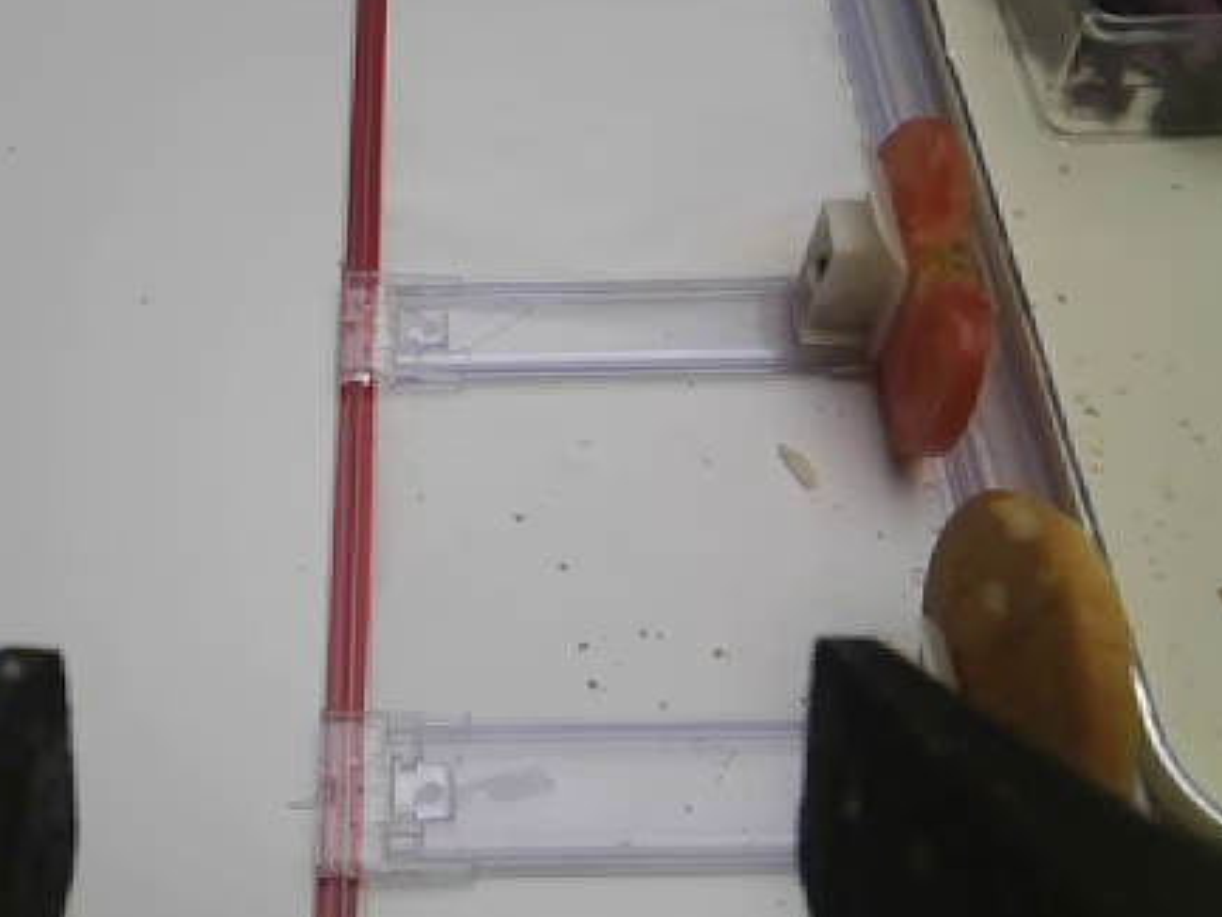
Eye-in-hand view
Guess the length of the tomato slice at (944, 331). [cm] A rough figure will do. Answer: 5 cm.
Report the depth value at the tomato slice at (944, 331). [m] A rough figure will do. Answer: 0.35 m.
